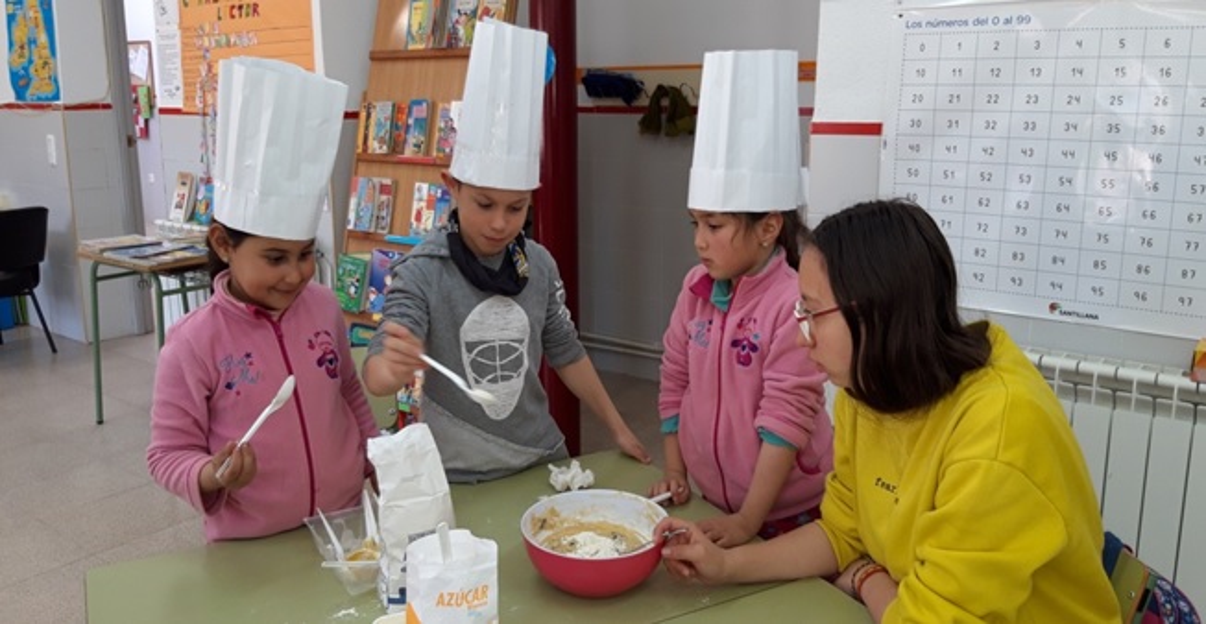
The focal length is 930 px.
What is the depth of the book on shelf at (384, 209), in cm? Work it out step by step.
Opposite edges: (387, 178), (381, 234)
Physical span across the view ~ 23.4 cm
Apparent span = sqrt((387 - 381)**2 + (234 - 178)**2) = 56 px
Depth = focal length * physical span / apparent span = 930 * 23.4 / 56 = 388.6 cm
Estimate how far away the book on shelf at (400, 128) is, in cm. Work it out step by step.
Opposite edges: (401, 102), (397, 154)
Physical span across the view ~ 21.9 cm
Apparent span = sqrt((401 - 397)**2 + (154 - 102)**2) = 52 px
Depth = focal length * physical span / apparent span = 930 * 21.9 / 52 = 391.7 cm
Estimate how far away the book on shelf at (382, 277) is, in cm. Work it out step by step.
Opposite edges: (390, 249), (367, 311)
Physical span across the view ~ 26.8 cm
Apparent span = sqrt((390 - 367)**2 + (311 - 249)**2) = 66 px
Depth = focal length * physical span / apparent span = 930 * 26.8 / 66 = 377.6 cm
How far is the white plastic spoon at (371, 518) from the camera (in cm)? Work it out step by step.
Opposite edges: (366, 485), (373, 543)
Physical span across the view ~ 8.4 cm
Apparent span = sqrt((373 - 366)**2 + (543 - 485)**2) = 58 px
Depth = focal length * physical span / apparent span = 930 * 8.4 / 58 = 134.7 cm
